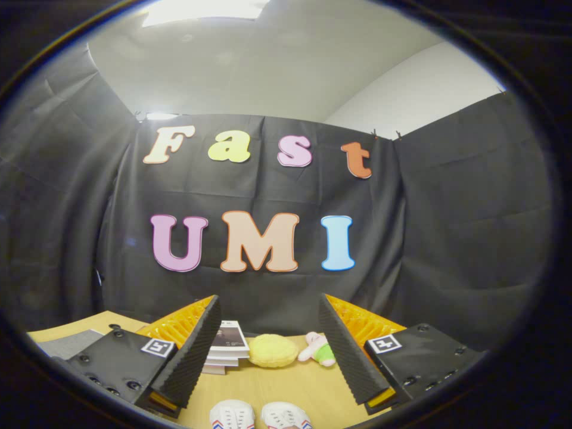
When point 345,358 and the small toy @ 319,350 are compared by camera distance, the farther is the small toy @ 319,350.
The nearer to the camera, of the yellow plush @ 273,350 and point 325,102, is the yellow plush @ 273,350.
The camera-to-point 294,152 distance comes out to 107.2 cm.
